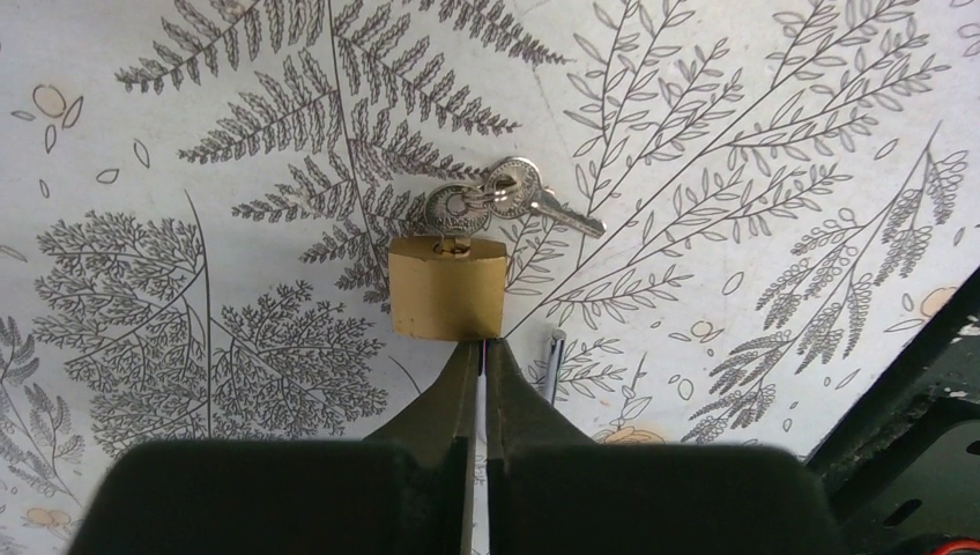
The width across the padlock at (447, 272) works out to 0.030 m.
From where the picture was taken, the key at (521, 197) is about 0.127 m away.
